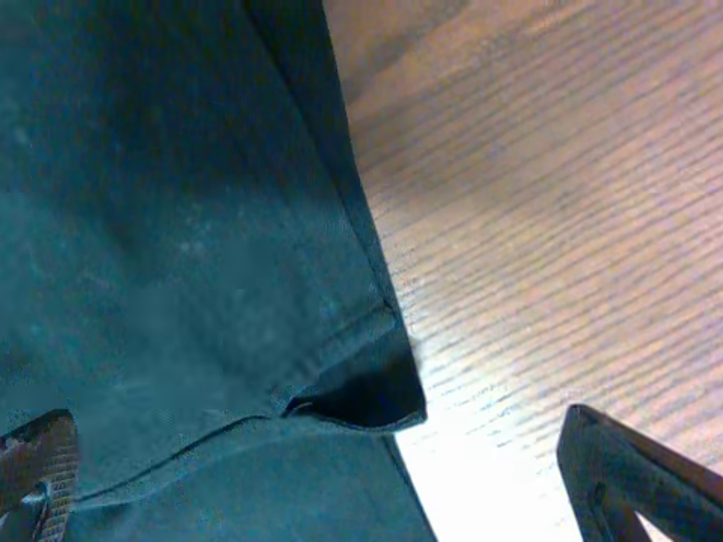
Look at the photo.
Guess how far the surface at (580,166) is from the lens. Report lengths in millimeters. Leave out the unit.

161

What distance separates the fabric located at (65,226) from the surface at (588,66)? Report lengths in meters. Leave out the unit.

0.170

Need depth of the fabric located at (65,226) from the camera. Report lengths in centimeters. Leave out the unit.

14.6

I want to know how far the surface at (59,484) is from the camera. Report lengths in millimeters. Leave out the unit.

84

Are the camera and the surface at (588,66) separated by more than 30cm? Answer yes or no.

no

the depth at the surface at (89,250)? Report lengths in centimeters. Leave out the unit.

14.9

